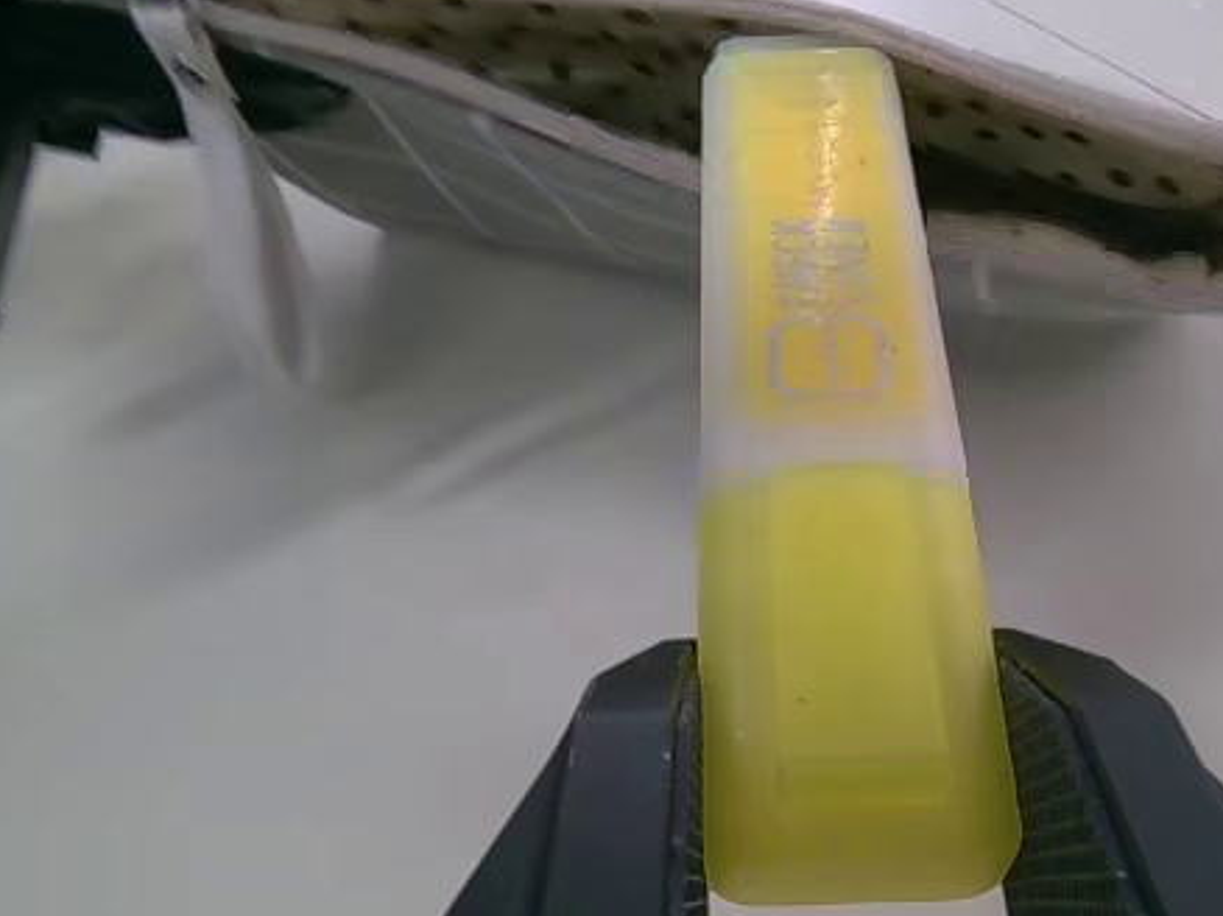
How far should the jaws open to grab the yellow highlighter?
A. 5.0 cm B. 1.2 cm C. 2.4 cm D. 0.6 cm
C
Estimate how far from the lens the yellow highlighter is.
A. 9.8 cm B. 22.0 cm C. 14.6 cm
A
